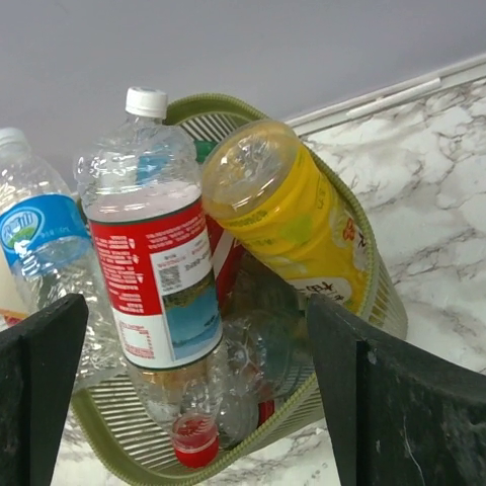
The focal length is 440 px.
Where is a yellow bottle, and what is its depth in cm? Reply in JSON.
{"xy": [271, 199], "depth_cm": 22.9}
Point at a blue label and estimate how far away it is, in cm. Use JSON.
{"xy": [42, 220], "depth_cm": 32.5}
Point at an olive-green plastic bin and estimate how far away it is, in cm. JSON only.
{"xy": [129, 440], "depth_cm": 31.9}
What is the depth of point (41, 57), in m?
0.523
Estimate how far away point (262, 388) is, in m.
0.294
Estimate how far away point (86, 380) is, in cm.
32.7
